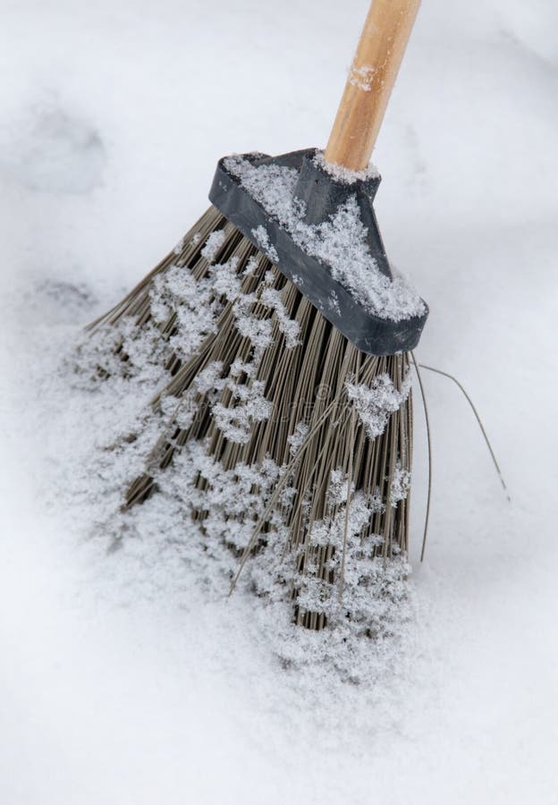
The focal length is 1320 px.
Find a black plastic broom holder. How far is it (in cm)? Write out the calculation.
Position in the image: (308, 265)
Edges: (243, 156), (404, 351)
Apparent size = √((404 − 243)² + (351 − 156)²) = 253 px
Physical size ≈ 13.8 cm
Distance = focal length × physical size ÷ apparent size = 1320 × 13.8 ÷ 253 = 72.0 cm
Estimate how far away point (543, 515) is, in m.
0.832
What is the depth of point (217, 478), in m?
0.789
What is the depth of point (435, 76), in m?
0.975
